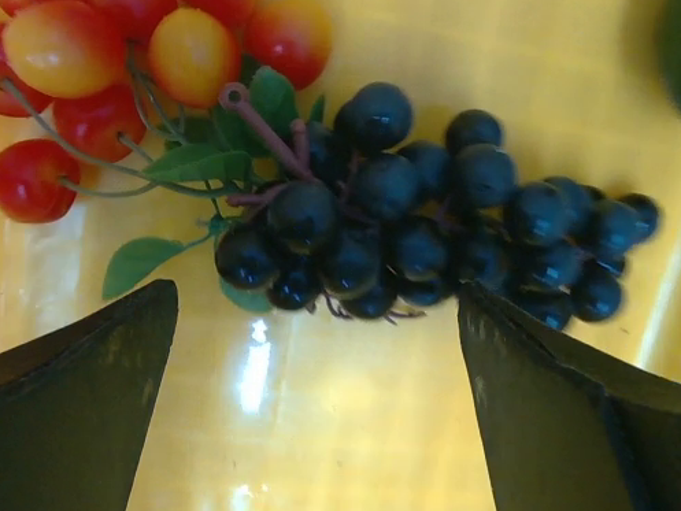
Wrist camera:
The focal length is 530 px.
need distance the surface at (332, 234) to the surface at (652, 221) About 11.8 centimeters.
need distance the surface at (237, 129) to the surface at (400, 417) About 13.0 centimeters.
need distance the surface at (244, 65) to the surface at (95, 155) About 4.9 centimeters.
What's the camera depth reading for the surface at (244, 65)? About 14.1 centimeters.
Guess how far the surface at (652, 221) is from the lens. About 18.2 centimeters.
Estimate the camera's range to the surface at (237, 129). About 14.0 centimeters.
